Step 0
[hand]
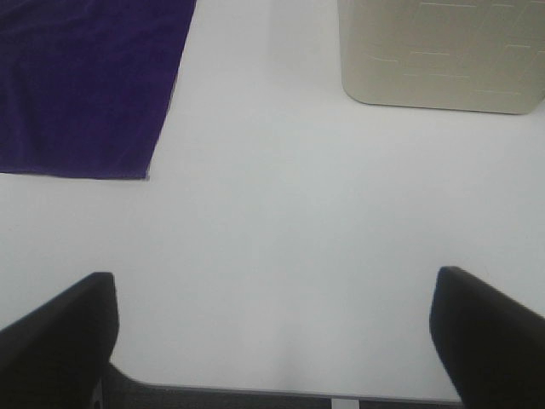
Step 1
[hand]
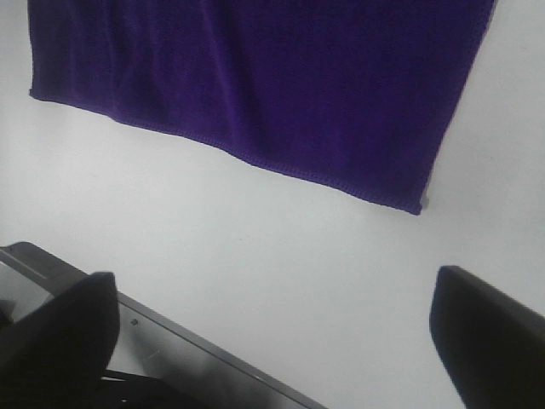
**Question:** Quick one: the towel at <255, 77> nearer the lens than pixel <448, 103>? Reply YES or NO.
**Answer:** NO

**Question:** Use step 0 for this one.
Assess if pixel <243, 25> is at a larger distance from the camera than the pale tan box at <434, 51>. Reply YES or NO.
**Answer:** YES

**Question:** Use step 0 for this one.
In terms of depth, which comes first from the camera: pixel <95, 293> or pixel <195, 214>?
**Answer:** Pixel <95, 293>

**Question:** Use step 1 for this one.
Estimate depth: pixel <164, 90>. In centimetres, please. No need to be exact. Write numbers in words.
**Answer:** Twenty-nine centimetres

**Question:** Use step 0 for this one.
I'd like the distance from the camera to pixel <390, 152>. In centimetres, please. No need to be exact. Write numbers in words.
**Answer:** Forty-three centimetres

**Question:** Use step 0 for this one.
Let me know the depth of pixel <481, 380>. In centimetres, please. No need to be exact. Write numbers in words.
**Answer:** Ten centimetres

